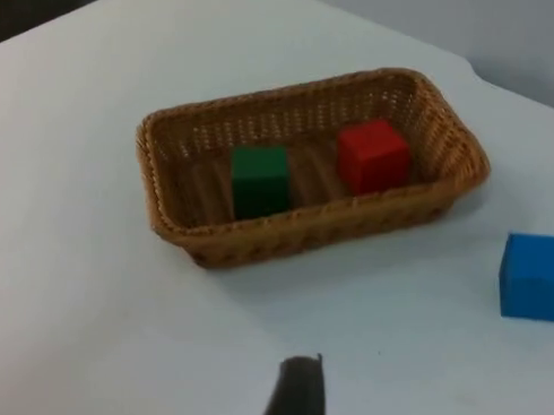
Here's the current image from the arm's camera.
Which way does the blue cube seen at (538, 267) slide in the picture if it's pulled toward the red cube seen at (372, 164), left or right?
Left.
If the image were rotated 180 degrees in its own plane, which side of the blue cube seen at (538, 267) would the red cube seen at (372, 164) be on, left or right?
Right.
